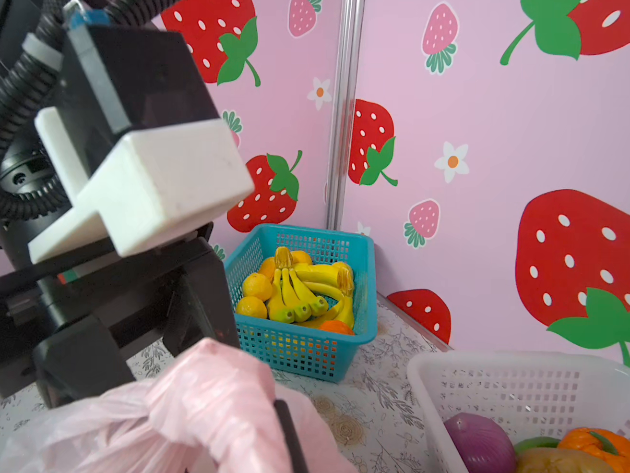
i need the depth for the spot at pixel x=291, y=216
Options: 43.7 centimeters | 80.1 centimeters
80.1 centimeters
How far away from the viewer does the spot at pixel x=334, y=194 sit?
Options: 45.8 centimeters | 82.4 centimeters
82.4 centimeters
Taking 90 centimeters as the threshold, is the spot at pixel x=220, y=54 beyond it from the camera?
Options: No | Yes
No
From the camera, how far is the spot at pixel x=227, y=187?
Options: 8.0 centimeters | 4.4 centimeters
8.0 centimeters
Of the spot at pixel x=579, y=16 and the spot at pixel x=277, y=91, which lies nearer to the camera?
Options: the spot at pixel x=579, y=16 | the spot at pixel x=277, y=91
the spot at pixel x=579, y=16
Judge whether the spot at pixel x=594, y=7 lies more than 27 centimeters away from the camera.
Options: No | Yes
Yes
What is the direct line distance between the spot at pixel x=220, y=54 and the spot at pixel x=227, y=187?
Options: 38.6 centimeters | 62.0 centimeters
62.0 centimeters
